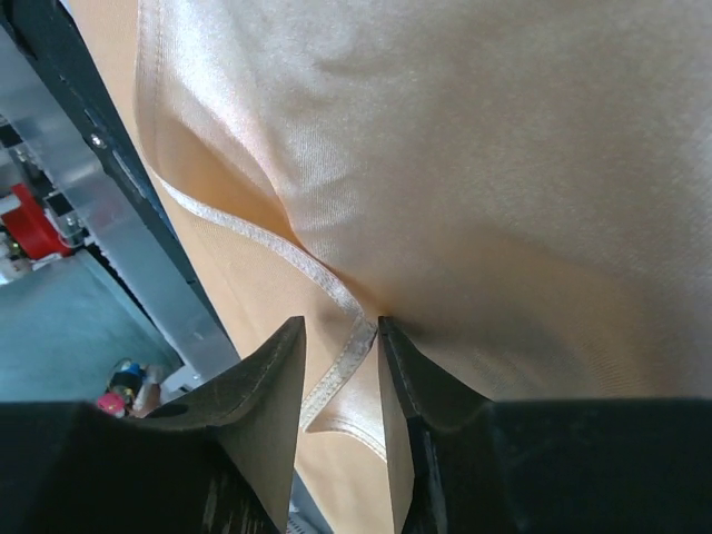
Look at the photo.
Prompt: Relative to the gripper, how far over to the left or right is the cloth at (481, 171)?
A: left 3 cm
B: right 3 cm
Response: B

